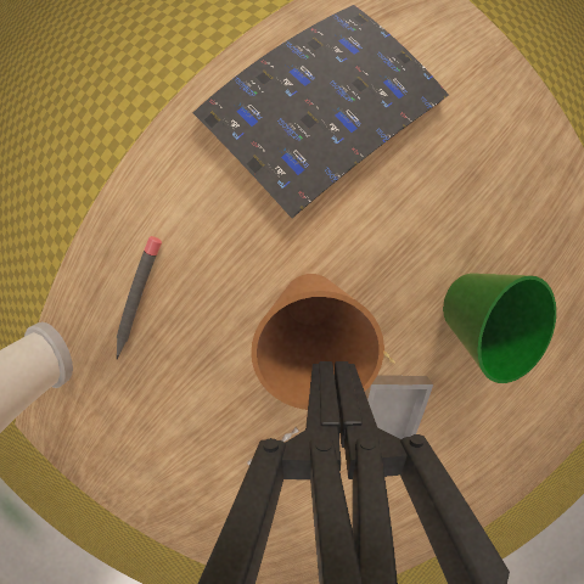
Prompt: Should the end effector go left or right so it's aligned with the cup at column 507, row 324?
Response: right

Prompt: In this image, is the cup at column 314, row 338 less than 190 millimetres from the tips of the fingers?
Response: yes

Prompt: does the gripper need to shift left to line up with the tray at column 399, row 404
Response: no

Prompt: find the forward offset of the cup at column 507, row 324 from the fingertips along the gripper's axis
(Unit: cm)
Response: about 10.9 centimetres

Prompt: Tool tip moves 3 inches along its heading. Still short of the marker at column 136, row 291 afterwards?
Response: yes

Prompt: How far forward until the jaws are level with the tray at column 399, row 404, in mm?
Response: about 134 millimetres

